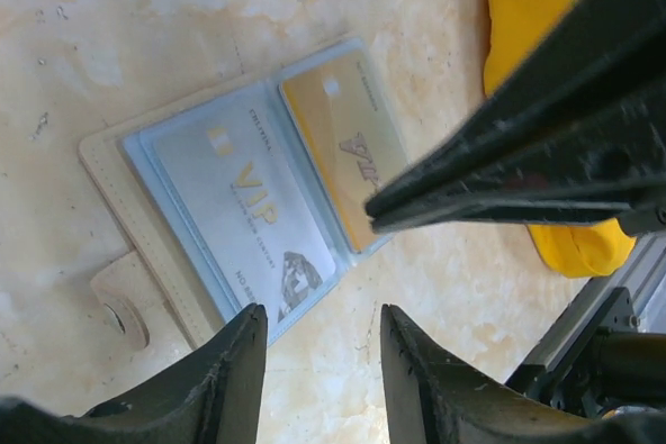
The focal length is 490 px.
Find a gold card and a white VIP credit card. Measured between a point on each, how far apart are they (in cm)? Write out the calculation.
Gold card: pixel (332, 93), depth: about 22.5 cm
White VIP credit card: pixel (219, 152), depth: about 18.8 cm
Gap in the image plane: about 5.6 cm
Depth gap = 22.5 - 18.8 = 3.7 cm
Distance = sqrt(gap in the image plane^2 + depth gap^2) = sqrt(5.6^2 + 3.7^2) = 6.7 cm
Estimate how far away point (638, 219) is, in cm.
15.1
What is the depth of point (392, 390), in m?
0.118
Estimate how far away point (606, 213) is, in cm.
15.6
